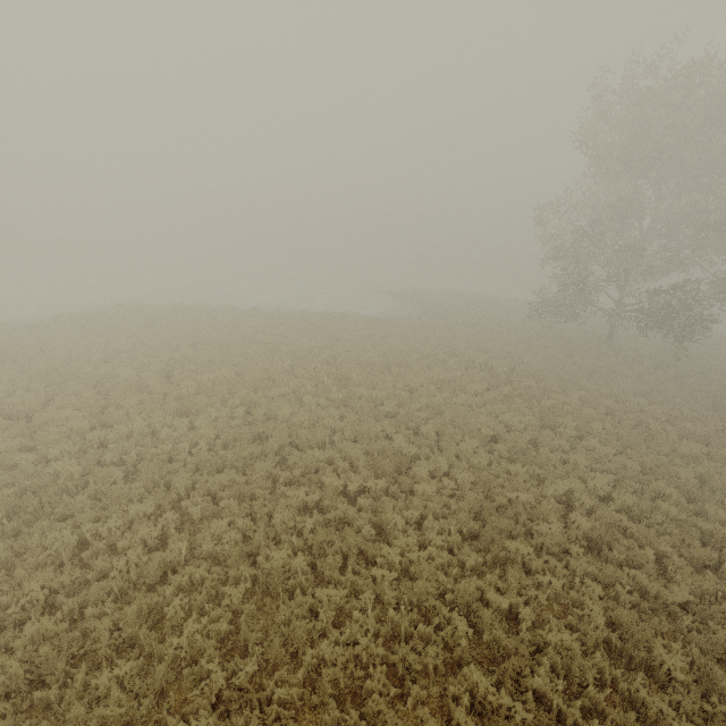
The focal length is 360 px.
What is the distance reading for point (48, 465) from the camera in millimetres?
9922

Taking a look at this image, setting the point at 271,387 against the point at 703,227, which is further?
the point at 703,227

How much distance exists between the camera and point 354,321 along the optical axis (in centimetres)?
2692

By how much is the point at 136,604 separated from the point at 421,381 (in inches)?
528

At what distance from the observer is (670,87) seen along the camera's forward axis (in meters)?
20.0

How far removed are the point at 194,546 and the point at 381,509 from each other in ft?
14.2

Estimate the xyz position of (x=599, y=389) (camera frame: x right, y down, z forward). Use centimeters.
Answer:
(1182, 133, 1814)

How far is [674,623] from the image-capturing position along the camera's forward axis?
292 inches

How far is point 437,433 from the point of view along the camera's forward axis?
13633mm

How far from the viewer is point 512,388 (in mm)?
17344

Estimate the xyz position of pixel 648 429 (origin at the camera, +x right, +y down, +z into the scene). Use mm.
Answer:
(11832, 2752, 15055)

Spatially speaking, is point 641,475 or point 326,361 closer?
point 641,475

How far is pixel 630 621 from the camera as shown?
715 cm

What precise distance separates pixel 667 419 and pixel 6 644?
22.4 meters

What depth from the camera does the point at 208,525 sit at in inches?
336

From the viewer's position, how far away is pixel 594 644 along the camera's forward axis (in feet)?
21.3

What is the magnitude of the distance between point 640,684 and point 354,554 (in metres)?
5.38

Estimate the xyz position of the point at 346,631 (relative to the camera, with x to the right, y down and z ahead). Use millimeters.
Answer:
(-286, 4657, 6301)

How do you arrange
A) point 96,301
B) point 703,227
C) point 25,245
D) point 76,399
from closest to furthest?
point 76,399, point 703,227, point 96,301, point 25,245

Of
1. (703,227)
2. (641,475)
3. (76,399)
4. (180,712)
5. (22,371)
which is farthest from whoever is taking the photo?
(703,227)

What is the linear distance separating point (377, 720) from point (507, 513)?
18.3ft

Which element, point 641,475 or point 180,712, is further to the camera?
point 641,475

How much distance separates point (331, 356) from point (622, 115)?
23.5 meters
